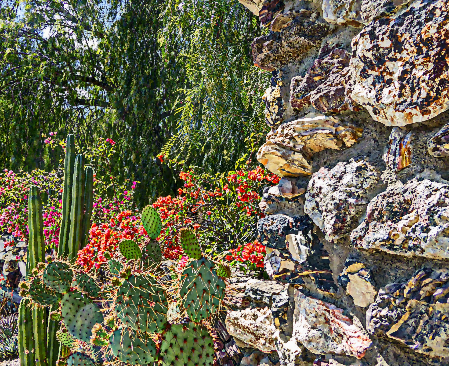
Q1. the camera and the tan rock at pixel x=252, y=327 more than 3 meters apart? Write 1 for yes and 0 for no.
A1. 0

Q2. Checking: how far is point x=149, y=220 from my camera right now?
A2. 2.78 meters

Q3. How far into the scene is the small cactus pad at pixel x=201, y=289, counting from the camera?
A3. 2.00 meters

